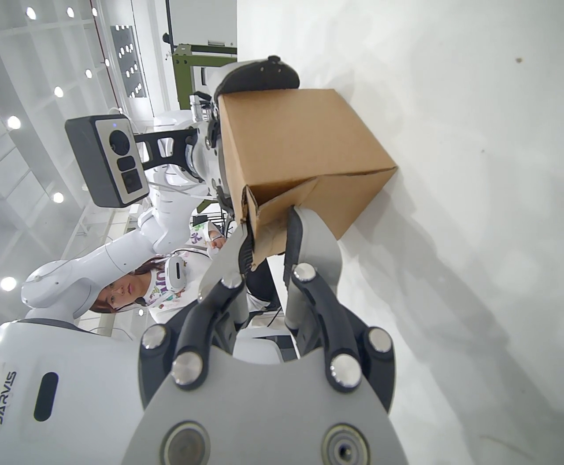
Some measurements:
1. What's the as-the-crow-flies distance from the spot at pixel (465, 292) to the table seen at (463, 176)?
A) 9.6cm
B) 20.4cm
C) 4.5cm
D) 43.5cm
C
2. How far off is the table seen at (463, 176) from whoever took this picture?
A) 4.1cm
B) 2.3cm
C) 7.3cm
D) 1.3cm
C
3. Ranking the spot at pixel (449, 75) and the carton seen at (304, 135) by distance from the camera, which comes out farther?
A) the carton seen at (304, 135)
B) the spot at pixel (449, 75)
A
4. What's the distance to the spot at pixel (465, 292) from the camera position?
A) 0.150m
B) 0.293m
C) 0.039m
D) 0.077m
D
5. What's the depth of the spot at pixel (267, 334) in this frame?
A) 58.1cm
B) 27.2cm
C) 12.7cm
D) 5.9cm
A
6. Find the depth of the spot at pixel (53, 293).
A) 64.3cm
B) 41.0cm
B
